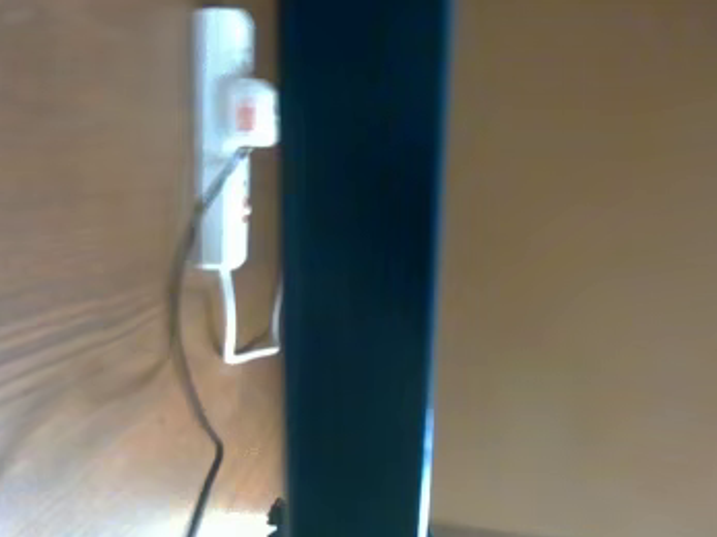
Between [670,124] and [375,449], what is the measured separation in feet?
2.982

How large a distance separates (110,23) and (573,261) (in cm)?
66.5

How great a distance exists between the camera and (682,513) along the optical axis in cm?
88.6

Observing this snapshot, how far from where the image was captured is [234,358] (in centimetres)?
64.1

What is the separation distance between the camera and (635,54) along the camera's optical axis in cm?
86.0

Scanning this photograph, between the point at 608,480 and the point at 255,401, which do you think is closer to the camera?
the point at 255,401

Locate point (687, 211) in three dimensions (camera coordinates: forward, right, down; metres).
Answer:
(0.854, 0.421, -0.072)

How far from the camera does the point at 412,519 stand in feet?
0.205

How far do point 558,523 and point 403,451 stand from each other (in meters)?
0.966

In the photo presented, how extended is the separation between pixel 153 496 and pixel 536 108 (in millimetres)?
672

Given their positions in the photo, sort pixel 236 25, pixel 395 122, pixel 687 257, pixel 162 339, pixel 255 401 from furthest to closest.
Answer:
pixel 687 257
pixel 255 401
pixel 236 25
pixel 162 339
pixel 395 122

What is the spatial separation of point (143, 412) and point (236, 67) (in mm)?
273

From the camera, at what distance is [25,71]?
1.017 ft

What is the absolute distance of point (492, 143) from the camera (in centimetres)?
89.7

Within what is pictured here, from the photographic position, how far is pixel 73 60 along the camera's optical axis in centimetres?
34.9

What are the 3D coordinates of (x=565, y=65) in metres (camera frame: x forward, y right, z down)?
(0.877, 0.268, -0.263)

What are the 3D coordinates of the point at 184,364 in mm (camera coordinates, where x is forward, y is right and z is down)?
(529, -137, 76)

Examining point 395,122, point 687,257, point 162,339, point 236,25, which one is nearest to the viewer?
point 395,122

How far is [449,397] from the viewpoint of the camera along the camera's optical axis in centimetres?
92.7

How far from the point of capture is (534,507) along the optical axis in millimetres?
924

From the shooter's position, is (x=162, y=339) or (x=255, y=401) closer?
(x=162, y=339)

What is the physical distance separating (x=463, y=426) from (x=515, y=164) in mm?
365
